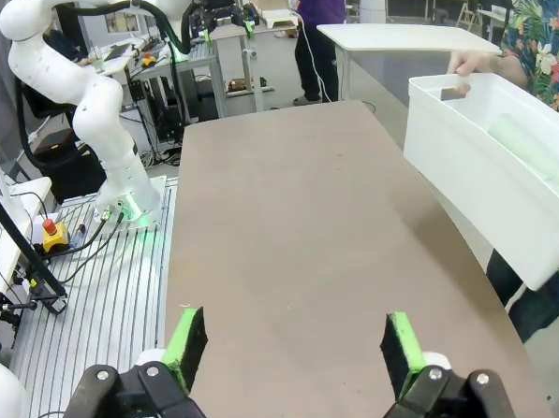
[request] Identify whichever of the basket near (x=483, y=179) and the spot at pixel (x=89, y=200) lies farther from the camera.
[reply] The spot at pixel (x=89, y=200)
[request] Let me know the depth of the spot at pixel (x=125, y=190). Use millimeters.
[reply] Roughly 898 mm
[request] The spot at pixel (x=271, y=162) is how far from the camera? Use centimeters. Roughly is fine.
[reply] Roughly 87 cm
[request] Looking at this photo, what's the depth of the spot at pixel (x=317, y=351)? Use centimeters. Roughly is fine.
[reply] Roughly 49 cm
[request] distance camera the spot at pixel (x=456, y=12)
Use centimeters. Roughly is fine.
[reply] Roughly 535 cm
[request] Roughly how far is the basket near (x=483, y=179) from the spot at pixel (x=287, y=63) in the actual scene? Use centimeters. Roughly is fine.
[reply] Roughly 385 cm
